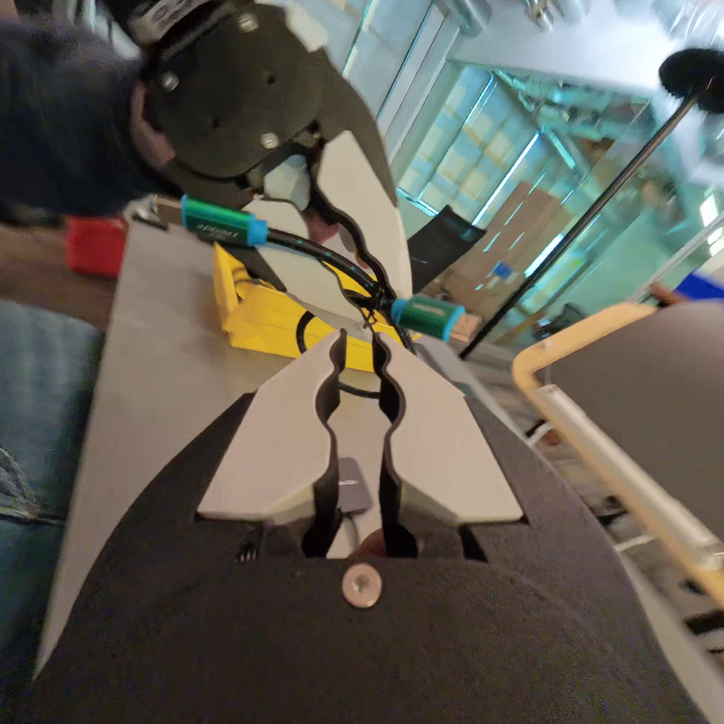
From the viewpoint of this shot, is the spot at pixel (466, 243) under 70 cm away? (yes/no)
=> no
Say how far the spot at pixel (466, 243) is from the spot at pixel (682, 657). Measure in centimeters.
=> 120.2
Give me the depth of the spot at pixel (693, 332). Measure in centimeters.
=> 44.1
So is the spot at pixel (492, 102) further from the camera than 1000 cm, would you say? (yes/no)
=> no
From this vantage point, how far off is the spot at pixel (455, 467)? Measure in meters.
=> 0.073
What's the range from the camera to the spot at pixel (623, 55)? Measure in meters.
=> 2.647
